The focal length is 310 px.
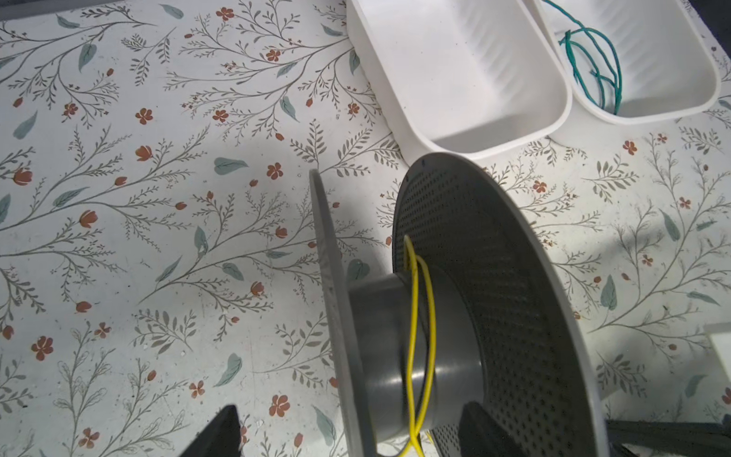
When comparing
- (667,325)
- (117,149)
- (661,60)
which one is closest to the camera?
(117,149)

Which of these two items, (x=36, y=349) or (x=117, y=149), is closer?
(x=36, y=349)

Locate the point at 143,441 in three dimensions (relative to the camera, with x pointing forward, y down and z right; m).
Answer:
(0.227, 0.156, -0.174)

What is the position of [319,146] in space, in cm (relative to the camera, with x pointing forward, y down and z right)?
(32.4, -7.8, -4.9)

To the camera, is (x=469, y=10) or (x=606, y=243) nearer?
(x=606, y=243)

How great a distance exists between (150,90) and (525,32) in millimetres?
382

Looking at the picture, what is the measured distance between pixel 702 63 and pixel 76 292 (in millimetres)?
629

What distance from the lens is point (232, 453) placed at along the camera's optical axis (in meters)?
0.08

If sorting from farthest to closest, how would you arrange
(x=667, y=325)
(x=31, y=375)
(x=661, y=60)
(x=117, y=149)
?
(x=661, y=60) → (x=667, y=325) → (x=117, y=149) → (x=31, y=375)

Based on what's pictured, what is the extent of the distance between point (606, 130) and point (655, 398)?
0.780 ft

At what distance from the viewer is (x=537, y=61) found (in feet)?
1.05

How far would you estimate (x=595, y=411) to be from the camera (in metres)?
0.10

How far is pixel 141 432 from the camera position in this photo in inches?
9.02

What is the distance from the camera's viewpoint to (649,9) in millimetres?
376

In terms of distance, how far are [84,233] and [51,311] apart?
0.07m

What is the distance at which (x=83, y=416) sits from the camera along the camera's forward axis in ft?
0.74

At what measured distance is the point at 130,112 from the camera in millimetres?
307

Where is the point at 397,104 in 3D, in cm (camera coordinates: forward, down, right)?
(27.9, -10.1, 2.7)

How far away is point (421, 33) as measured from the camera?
1.250 ft

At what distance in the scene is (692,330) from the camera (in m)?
0.32

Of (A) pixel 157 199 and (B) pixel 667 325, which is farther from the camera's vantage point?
(B) pixel 667 325

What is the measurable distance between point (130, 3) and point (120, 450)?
0.42 m

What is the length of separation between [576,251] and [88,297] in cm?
45.8
